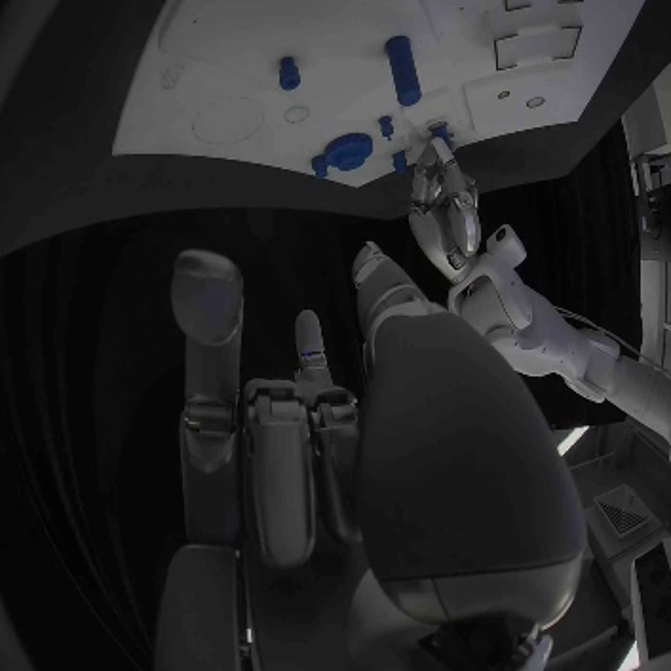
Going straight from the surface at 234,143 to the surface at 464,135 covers 295 mm.
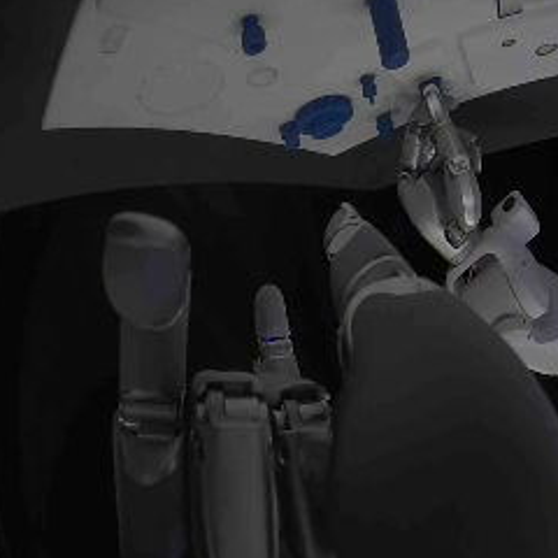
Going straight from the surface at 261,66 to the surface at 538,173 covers 1313 mm.
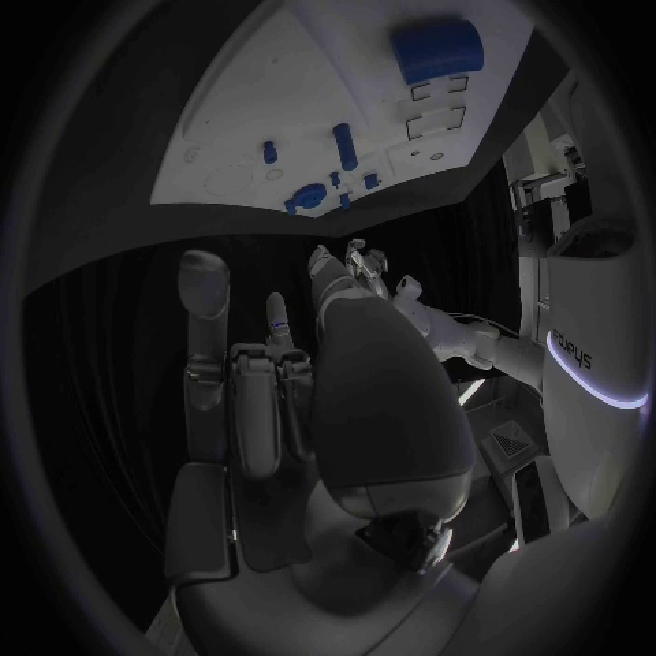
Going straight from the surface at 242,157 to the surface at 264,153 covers 42 mm.
